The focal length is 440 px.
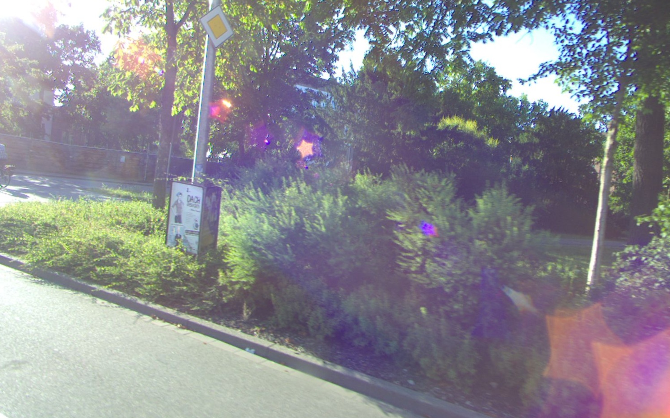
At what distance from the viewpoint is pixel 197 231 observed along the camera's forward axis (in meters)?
5.78

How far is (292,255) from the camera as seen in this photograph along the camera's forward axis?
467 cm

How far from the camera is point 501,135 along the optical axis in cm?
3662

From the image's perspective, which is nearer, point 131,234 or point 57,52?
point 131,234

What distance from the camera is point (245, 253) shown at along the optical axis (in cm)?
475

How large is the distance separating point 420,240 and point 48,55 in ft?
188

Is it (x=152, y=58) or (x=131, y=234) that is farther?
(x=152, y=58)

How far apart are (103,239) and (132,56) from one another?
4.13 metres

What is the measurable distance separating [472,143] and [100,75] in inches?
2043

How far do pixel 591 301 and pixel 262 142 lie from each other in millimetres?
15585

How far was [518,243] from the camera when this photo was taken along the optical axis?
11.6 ft

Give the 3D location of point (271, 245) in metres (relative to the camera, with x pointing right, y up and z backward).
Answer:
(-0.66, -0.37, -4.67)

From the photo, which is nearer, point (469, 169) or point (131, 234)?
point (131, 234)

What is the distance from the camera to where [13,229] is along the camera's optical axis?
6.88 m

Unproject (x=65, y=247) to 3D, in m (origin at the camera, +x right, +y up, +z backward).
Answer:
(-3.52, -0.48, -5.91)

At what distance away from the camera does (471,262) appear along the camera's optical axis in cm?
353

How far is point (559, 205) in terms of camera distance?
32.9m

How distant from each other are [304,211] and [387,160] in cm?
1715

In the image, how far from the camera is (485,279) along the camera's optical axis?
360 cm

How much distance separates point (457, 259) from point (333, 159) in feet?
68.9

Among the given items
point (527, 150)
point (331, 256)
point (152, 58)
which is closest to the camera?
point (331, 256)

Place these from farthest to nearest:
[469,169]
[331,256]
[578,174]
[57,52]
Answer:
[57,52] > [578,174] > [469,169] > [331,256]

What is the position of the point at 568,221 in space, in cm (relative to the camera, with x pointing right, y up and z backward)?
(1780, -88, -3340)
